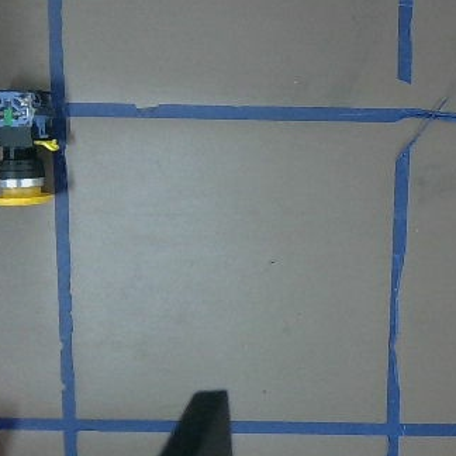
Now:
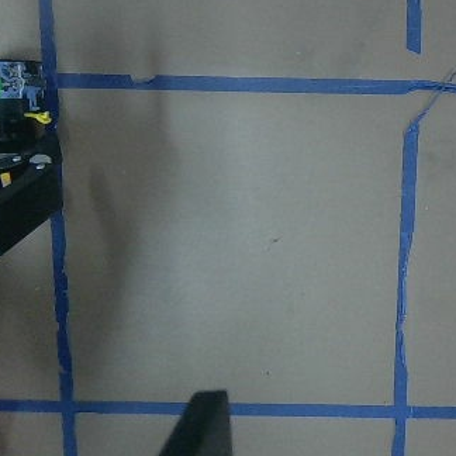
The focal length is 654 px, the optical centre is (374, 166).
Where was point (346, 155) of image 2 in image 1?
[341, 180]
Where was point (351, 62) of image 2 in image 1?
[345, 92]
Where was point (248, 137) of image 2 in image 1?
[247, 163]
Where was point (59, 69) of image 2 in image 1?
[68, 99]
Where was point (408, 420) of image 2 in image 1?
[401, 437]
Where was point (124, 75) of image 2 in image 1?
[129, 104]
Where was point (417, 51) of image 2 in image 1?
[408, 81]
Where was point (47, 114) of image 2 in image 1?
[54, 142]
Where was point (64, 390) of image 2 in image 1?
[66, 409]
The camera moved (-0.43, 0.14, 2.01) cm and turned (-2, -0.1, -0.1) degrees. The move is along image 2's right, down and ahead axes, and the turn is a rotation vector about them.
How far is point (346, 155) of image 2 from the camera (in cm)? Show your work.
In image 1: (341, 180)
Lens distortion: small
With the camera's turn undone = (341, 180) rotated by (2, 0.1, 0.1) degrees = (342, 157)
Disparity in x = 342 - 346 = -4 px, too small to triangulate
Depth by eye ≈ 45.1 cm
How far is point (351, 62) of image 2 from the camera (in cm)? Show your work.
In image 1: (345, 92)
Lens distortion: small
With the camera's turn undone = (345, 92) rotated by (2, 0.1, 0.1) degrees = (346, 69)
Disparity in y = 69 - 62 = 7 px, too small to triangulate
Depth by eye ≈ 44.1 cm
